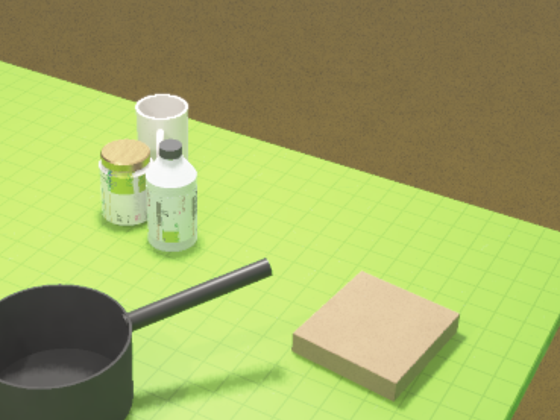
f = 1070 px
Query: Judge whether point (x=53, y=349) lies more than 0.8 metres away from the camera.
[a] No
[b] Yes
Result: [b]
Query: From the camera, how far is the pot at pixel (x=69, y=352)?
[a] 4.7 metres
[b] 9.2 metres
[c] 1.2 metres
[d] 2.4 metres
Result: [c]
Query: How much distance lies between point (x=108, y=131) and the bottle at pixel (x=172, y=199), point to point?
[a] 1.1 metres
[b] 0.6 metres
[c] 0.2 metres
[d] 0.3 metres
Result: [d]
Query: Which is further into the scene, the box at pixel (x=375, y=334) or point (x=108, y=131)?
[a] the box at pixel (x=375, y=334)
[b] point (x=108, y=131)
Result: [b]
